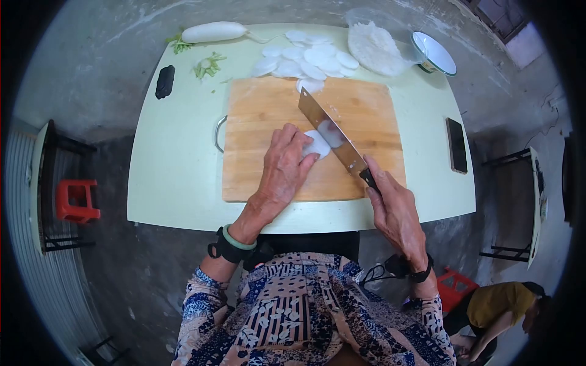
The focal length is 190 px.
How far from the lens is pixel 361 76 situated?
1.336 feet

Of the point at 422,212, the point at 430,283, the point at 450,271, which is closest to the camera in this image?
the point at 430,283

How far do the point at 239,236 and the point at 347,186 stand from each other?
0.217 m

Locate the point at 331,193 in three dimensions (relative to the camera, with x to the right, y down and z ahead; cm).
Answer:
(7.4, 2.7, 34.6)

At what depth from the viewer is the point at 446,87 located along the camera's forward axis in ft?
1.445

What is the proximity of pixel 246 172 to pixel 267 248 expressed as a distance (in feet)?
0.486

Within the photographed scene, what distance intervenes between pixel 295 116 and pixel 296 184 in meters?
0.155

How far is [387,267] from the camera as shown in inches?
12.22

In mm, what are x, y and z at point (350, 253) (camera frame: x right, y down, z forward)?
(188, 235, 544)

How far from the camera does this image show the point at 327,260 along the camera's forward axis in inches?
18.32

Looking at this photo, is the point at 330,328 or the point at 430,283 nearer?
the point at 330,328

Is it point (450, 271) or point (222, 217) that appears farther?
point (450, 271)

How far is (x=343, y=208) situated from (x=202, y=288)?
1.020 ft

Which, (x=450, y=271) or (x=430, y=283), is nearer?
(x=430, y=283)

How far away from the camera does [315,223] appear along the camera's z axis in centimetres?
35.2

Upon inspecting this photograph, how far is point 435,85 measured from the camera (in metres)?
0.438

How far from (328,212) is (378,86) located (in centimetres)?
32.8

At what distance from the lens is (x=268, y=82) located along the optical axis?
37.6cm

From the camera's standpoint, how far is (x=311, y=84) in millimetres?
367

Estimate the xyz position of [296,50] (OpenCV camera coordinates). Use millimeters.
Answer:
(14, -325, 394)

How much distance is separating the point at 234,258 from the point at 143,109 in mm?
458

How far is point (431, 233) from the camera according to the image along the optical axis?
1.122 metres

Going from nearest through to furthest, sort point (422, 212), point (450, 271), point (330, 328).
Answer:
point (330, 328)
point (422, 212)
point (450, 271)
